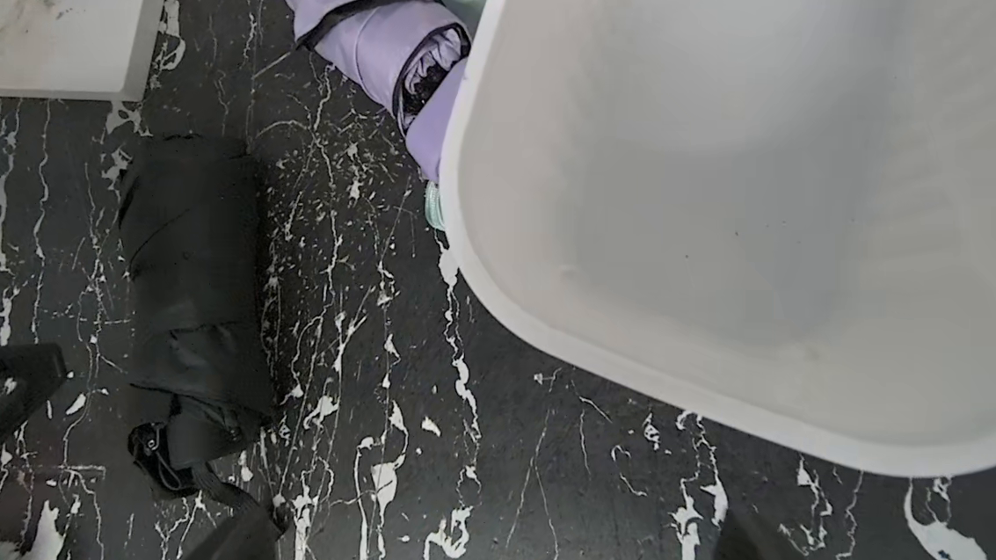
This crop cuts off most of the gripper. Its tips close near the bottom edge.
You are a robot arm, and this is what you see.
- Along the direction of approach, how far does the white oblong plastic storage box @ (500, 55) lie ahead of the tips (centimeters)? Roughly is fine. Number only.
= 13
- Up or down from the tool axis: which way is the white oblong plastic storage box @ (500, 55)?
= up
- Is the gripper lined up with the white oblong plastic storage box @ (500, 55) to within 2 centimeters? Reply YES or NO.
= NO
